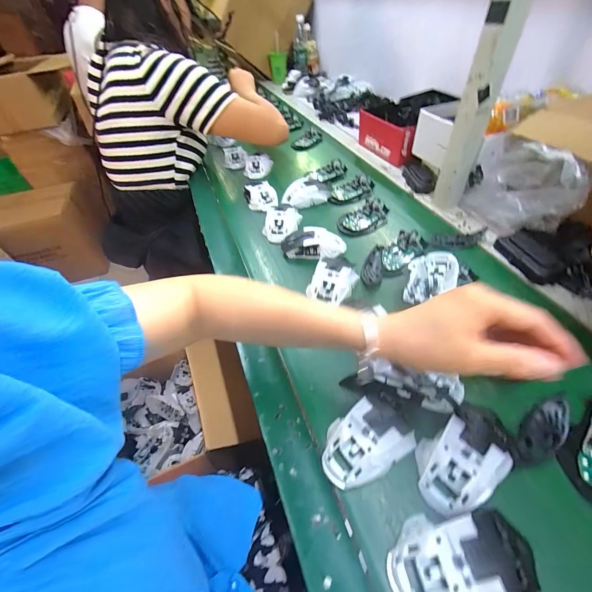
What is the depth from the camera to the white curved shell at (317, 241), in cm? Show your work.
Opposite edges: (280, 245), (346, 245)
Actual span across the view ≈ 12.0 cm
Span in pixels = 346 - 280 = 66 px
Focal length ≈ 290 px
Depth = focal length · actual span / span in pixels = 290 · 12.0 / 66 = 52.7 cm
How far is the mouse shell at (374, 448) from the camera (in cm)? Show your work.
Opposite edges: (326, 476), (400, 415)
Actual span across the view ≈ 10.1 cm
Span in pixels = √((400 - 326)² + (476 - 415)²) = 96 px
Depth = focal length · actual span / span in pixels = 290 · 10.1 / 96 = 30.5 cm
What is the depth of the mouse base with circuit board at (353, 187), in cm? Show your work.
Opposite edges: (328, 200), (372, 180)
Actual span across the view ≈ 11.0 cm
Span in pixels = √((372 - 328)² + (200 - 180)²) = 48 px
Depth = focal length · actual span / span in pixels = 290 · 11.0 / 48 = 66.5 cm
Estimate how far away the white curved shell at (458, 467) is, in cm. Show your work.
Opposite edges: (424, 501), (503, 425)
Actual span across the view ≈ 10.8 cm
Span in pixels = √((503 - 424)² + (501 - 425)²) = 110 px
Depth = focal length · actual span / span in pixels = 290 · 10.8 / 110 = 28.5 cm
